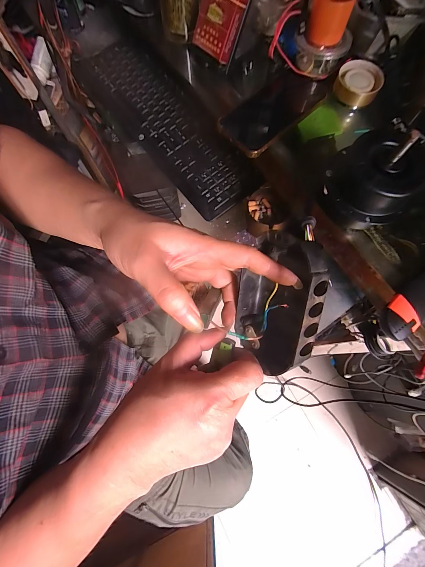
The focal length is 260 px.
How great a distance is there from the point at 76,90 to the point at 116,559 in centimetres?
147.3

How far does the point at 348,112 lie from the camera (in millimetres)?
415

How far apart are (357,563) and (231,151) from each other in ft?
4.987

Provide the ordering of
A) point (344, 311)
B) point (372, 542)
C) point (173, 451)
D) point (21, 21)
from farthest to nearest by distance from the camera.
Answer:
point (372, 542)
point (21, 21)
point (344, 311)
point (173, 451)

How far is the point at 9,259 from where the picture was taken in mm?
257

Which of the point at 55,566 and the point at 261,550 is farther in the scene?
the point at 261,550

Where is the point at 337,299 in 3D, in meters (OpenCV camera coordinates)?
(0.217, 0.029, 0.453)

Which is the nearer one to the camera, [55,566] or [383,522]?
[55,566]

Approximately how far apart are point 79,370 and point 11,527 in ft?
0.471

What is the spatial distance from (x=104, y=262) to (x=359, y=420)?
120.4cm

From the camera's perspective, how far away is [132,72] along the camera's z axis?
56.4 centimetres

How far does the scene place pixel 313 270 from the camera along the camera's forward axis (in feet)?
0.626

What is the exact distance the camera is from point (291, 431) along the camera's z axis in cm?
106.0

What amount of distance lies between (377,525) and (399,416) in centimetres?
53.6

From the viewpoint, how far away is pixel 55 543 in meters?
0.210

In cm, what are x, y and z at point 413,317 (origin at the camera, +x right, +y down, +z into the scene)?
(22.9, 4.0, 29.7)

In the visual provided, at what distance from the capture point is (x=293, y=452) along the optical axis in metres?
1.051

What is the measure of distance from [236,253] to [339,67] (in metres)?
0.392

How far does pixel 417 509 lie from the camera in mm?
955

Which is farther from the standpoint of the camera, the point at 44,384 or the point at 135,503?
the point at 135,503

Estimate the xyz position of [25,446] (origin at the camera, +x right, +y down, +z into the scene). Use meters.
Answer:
(-0.195, 0.170, 0.261)

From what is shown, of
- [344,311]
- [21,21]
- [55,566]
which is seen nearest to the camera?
[55,566]

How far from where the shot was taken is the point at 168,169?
1.666 ft
